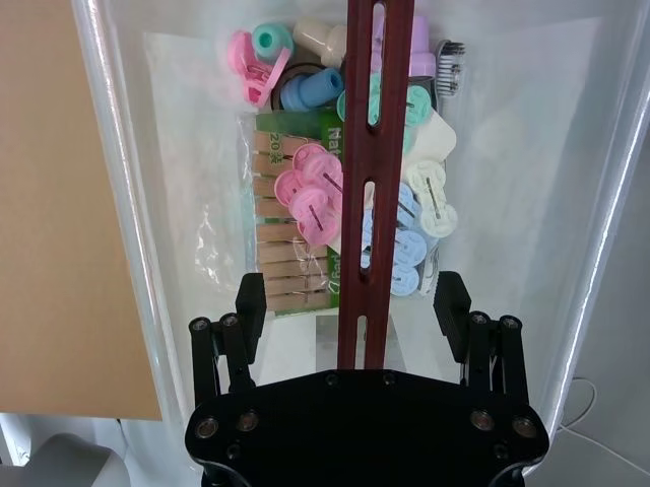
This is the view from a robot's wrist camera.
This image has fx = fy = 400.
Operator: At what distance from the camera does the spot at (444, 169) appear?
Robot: About 0.313 meters.
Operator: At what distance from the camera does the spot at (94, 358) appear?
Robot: About 0.428 meters.
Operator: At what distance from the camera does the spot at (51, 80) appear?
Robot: About 0.310 meters.
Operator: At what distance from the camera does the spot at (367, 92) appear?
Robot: About 0.131 meters.
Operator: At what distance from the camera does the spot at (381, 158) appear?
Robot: About 0.139 meters.
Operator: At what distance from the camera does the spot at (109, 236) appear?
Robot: About 0.369 meters.
